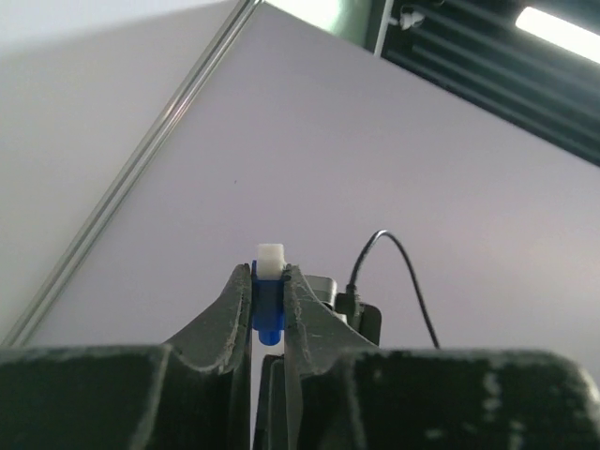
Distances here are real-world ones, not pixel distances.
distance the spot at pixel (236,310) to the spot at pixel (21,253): 697 mm.
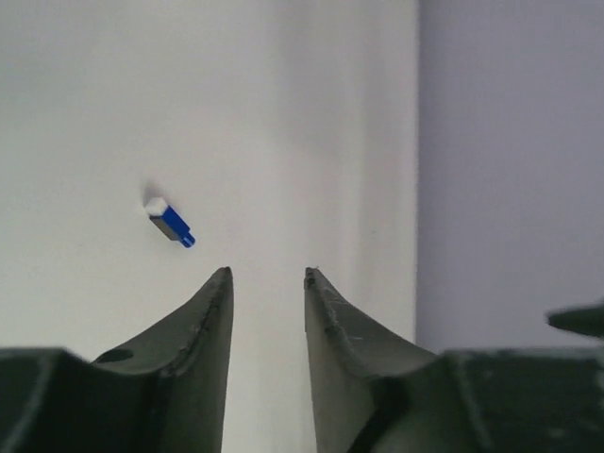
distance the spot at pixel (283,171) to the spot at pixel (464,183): 426 mm.
